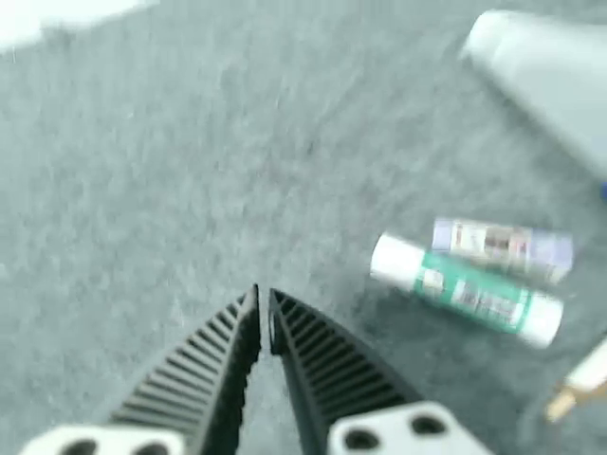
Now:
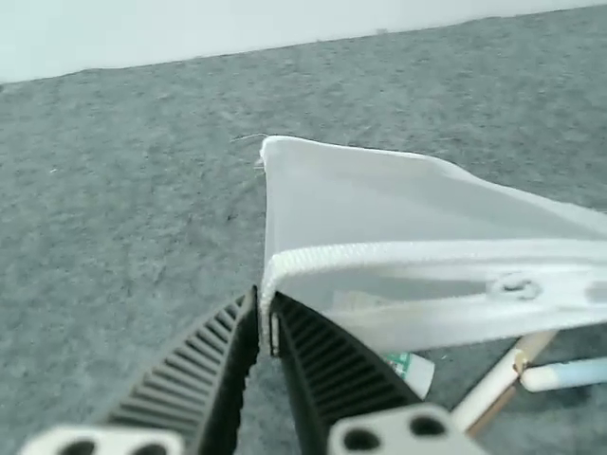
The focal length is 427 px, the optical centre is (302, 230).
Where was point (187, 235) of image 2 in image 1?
[267, 170]
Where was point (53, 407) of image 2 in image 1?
[150, 346]
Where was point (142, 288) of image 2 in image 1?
[226, 228]
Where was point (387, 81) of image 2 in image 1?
out of view
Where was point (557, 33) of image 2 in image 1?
out of view
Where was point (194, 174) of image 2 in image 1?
[271, 105]
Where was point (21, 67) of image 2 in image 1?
[90, 9]
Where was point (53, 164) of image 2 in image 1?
[130, 105]
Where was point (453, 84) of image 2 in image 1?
out of view
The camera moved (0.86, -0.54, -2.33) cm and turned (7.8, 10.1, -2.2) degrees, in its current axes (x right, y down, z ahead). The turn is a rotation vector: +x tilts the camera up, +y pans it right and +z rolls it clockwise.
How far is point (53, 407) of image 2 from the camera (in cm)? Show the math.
Same point in image 1: (150, 346)
Lens distortion: small
With the camera's turn undone = (150, 346) rotated by (-7.8, -10.1, 2.2) degrees = (41, 416)
Disparity in x = 41 - 53 = -12 px
Pixels from centre = 41 - 302 = -261 px
Depth = (focal length * move right - pixels from centre * move ahead) / disparity = (427 * 0.86 - (-261) * (-2.33)) / (-12) = (367.22 - 608.13) / (-12) = -240.91 / (-12) = 20.1 cm
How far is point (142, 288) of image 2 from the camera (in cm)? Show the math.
Same point in image 1: (226, 228)
Lens distortion: small
With the camera's turn undone = (226, 228) rotated by (-7.8, -10.1, 2.2) degrees = (143, 283)
Disparity in y = 283 - 288 = -5 px, too small to triangulate
Depth ~ 24.2 cm
